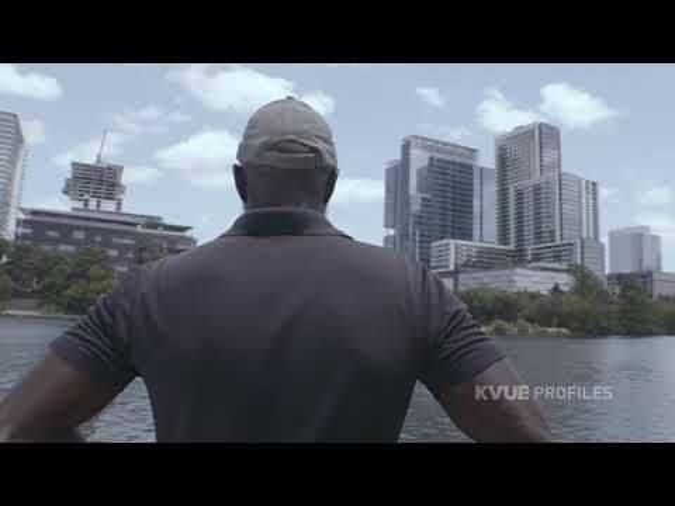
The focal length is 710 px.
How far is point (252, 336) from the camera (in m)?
1.263
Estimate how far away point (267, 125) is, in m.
1.369
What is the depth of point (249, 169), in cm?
141.1
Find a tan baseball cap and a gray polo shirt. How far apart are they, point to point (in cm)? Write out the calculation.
Tan baseball cap: pixel (287, 138), depth ≈ 136.9 cm
Gray polo shirt: pixel (279, 335), depth ≈ 126.1 cm
Gap in the image plane ≈ 36.9 cm
Depth gap = 136.9 - 126.1 = 10.8 cm
Straight-line distance = sqrt(gap in the image plane^2 + depth gap^2) = sqrt(36.9^2 + 10.8^2) = 38.4 cm
